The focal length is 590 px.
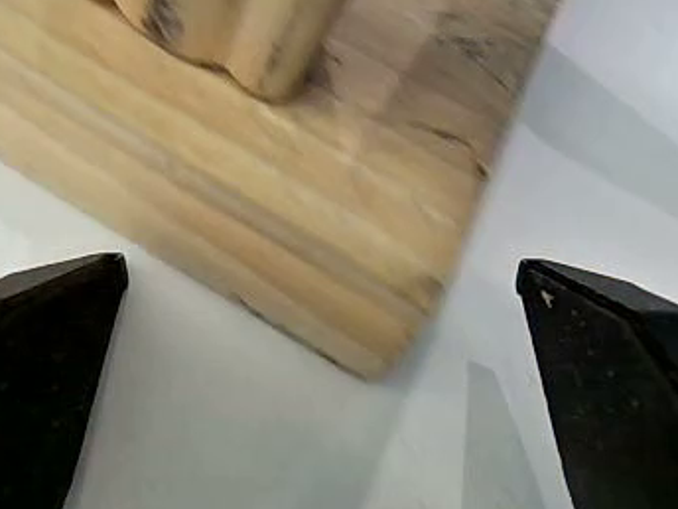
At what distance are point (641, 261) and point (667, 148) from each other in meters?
0.04

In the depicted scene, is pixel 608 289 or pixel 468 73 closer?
pixel 608 289

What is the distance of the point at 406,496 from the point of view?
0.325 feet

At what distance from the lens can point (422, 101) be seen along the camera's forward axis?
0.10m

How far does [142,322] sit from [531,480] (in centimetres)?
7.3

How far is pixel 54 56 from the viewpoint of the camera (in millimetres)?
94

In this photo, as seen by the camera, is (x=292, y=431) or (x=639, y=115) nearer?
(x=292, y=431)

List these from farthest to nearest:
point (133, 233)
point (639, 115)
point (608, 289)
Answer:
point (639, 115) → point (133, 233) → point (608, 289)

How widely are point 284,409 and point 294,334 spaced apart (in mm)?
13

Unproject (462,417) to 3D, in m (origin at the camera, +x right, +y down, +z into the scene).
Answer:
(0.022, 0.029, 0.109)

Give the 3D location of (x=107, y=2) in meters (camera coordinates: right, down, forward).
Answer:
(-0.037, -0.040, 0.093)

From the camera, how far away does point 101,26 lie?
0.305ft

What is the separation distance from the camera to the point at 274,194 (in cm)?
9.2

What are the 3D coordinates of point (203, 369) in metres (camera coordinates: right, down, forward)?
(-0.023, 0.019, 0.102)

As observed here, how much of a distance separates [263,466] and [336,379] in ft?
0.06

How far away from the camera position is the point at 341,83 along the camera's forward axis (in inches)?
3.81

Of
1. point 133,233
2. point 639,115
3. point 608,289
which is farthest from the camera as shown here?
point 639,115

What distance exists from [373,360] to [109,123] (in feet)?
0.19

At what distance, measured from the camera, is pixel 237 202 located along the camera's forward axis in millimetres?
95

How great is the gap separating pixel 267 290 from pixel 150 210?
24mm

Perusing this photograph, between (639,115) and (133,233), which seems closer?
(133,233)

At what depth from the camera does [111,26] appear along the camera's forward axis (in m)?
0.09

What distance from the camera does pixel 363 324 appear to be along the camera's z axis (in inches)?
3.71
